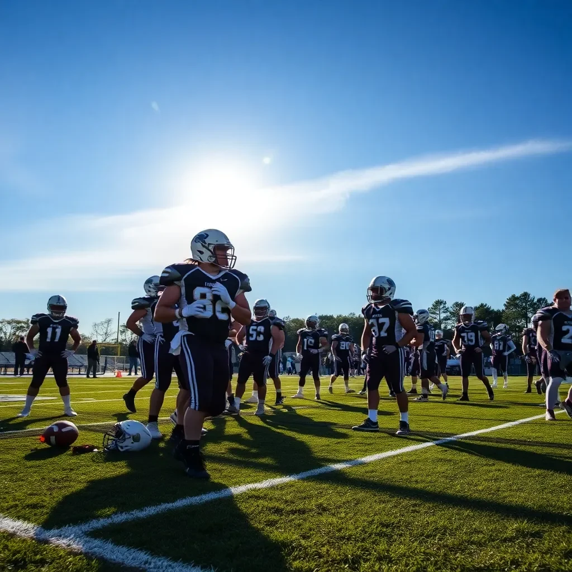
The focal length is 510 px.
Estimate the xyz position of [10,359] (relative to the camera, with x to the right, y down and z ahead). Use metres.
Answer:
(-19.84, 5.30, 36.59)

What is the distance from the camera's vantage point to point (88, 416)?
30.2ft

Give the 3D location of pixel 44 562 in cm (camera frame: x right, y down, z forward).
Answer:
(-128, 146, 268)

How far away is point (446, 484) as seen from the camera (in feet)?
14.0

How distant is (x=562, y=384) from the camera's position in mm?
21906

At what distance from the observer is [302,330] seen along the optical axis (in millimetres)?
15727

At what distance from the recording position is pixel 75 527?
3.19 metres

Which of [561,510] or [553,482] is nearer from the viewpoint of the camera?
[561,510]

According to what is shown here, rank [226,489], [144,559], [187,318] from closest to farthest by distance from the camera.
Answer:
[144,559] → [226,489] → [187,318]

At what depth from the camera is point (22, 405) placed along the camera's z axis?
35.5ft

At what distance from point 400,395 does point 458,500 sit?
3510mm

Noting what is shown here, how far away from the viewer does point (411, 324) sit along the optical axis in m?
7.30

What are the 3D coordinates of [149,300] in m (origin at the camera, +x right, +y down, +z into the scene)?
(-2.22, 0.23, 8.27)

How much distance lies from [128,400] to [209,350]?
5.24 m

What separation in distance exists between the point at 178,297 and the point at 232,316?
688mm

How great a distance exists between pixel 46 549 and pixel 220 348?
96.4 inches

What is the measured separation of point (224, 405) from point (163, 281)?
136 cm

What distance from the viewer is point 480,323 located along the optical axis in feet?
44.3

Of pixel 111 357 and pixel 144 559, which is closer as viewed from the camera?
pixel 144 559

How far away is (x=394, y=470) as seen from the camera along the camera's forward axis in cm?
474

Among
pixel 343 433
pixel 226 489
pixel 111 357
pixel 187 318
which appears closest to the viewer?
pixel 226 489

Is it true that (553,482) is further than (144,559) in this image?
Yes

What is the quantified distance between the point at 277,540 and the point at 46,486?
89.7 inches
